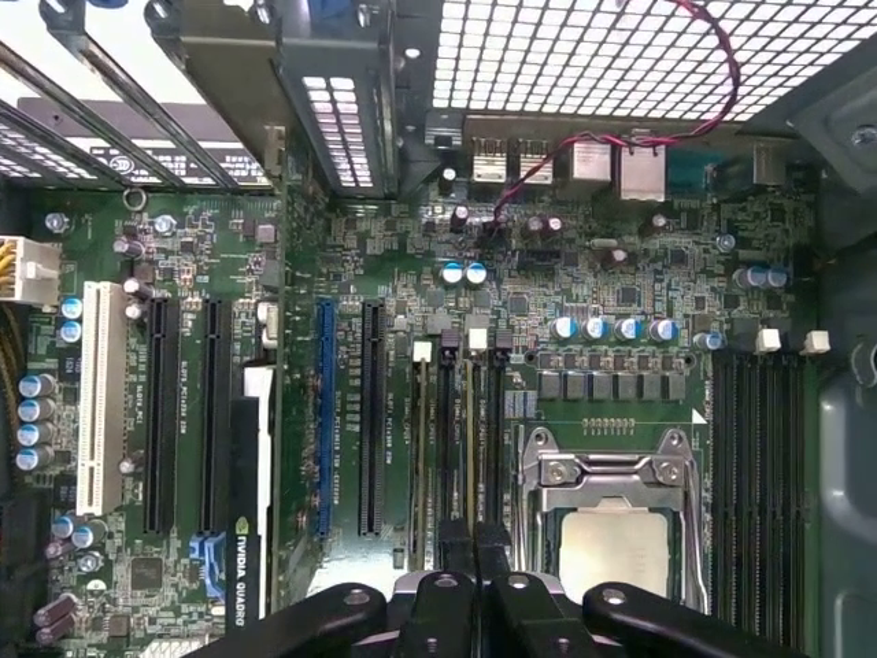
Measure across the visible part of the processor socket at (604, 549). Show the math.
Real size ≈ 4.3 cm
Opposite edges: (560, 551), (668, 547)
Size in pixels = √((668 - 560)² + (551 - 547)²) = 108 px
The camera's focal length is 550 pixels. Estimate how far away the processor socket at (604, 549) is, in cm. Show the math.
Distance = focal length · real size / size in pixels = 550 · 4.3 / 108 = 21.9 cm
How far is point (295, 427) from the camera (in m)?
0.161
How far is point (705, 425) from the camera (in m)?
0.223
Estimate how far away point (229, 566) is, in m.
0.145
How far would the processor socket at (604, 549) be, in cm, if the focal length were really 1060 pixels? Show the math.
Distance = focal length · real size / size in pixels = 1060 · 4.3 / 108 = 42.2 cm
